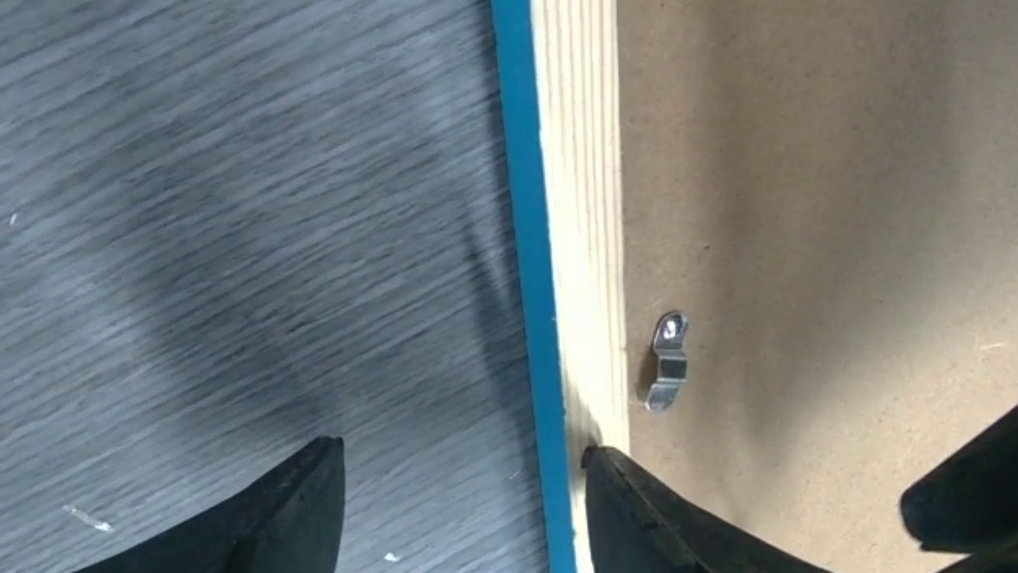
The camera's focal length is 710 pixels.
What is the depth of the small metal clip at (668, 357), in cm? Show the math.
Physical size: about 2.3 cm
Endpoints: (663, 410), (674, 313)
Size in pixels = sqrt((674 - 663)^2 + (410 - 313)^2) = 98 px
Depth = focal length * physical size / size in pixels = 710 * 2.3 / 98 = 16.7 cm
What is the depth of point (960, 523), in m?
0.144
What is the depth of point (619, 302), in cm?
15.2
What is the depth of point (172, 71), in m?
0.117
